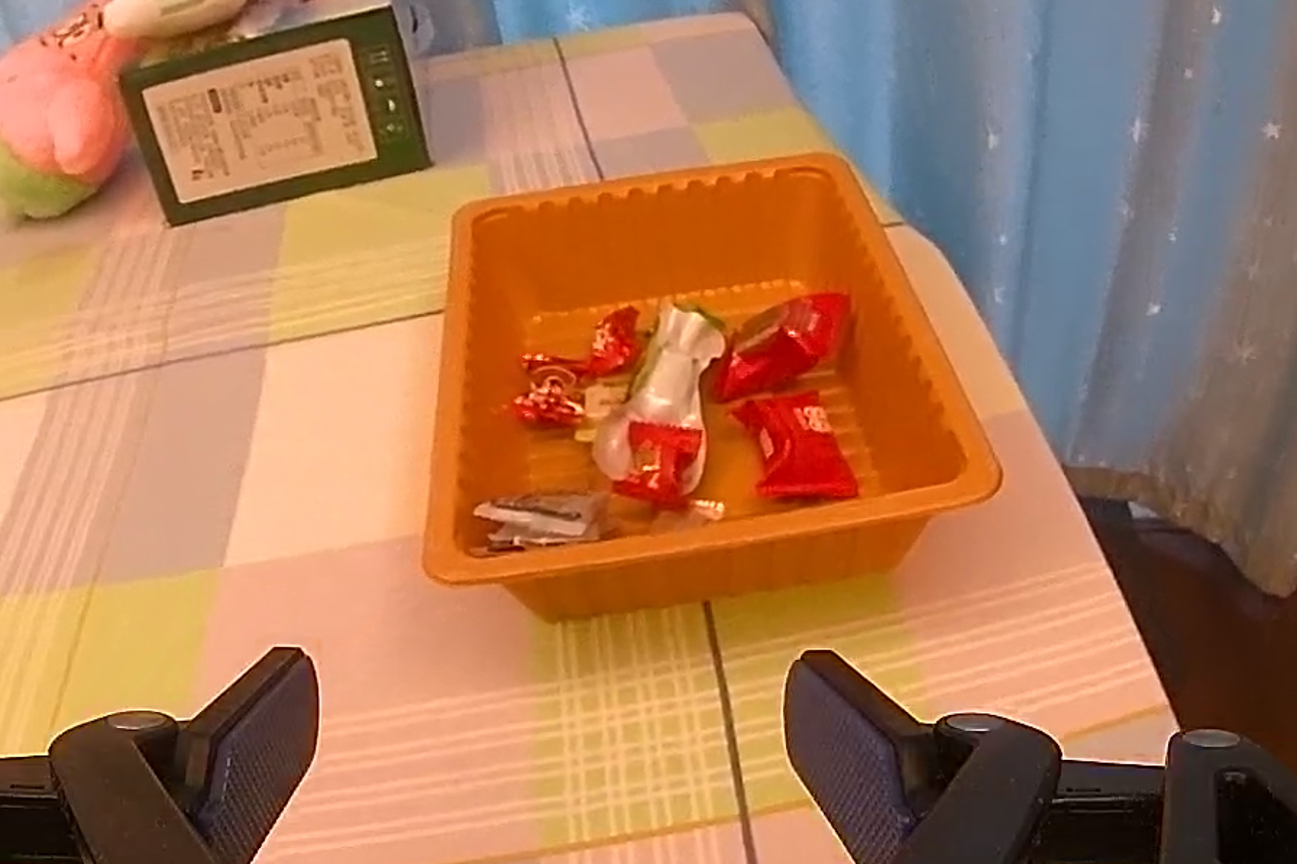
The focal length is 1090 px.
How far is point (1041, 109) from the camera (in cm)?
95.6
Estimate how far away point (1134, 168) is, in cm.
102.6
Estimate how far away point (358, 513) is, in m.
0.52
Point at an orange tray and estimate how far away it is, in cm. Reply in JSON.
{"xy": [751, 236], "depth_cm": 59.3}
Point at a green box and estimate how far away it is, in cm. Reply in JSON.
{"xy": [301, 104], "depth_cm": 73.3}
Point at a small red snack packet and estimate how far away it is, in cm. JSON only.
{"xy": [799, 333], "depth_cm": 50.5}
